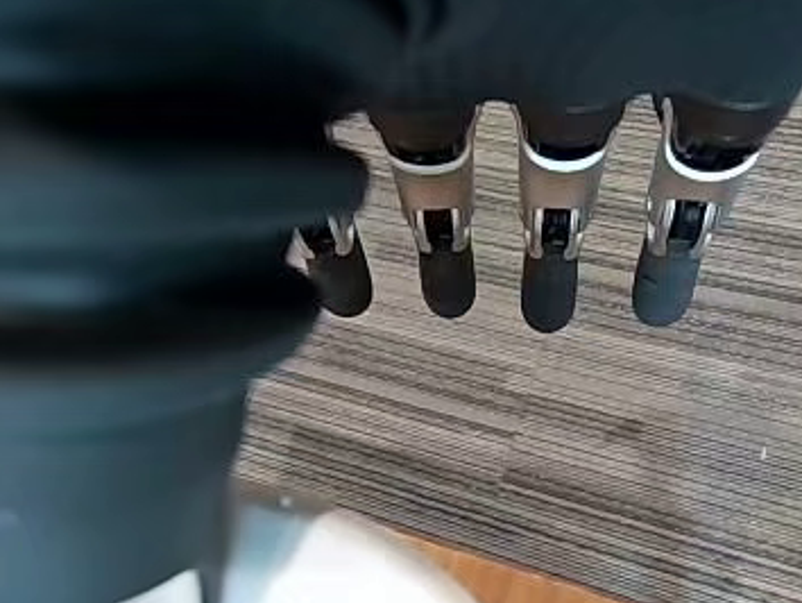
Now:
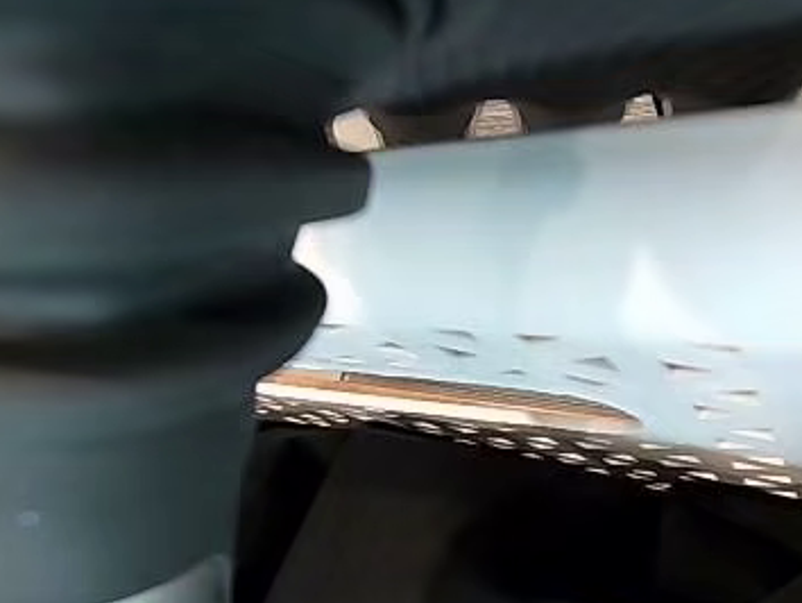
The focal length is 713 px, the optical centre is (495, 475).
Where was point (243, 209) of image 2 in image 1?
on the gripper
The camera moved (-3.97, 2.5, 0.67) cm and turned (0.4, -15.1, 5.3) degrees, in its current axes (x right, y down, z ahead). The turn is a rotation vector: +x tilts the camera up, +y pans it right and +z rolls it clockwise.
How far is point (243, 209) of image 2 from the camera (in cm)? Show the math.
Same point in image 1: it moves with the camera, so can't triangulate
Depth: about 4.7 cm
